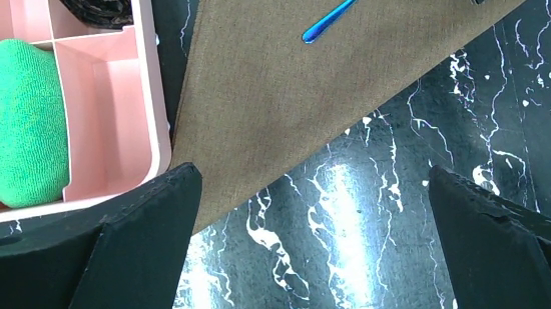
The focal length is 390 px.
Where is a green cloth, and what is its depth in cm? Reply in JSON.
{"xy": [34, 150], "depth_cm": 25.2}
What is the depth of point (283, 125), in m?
0.354
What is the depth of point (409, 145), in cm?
37.5
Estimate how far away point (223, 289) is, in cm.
33.8
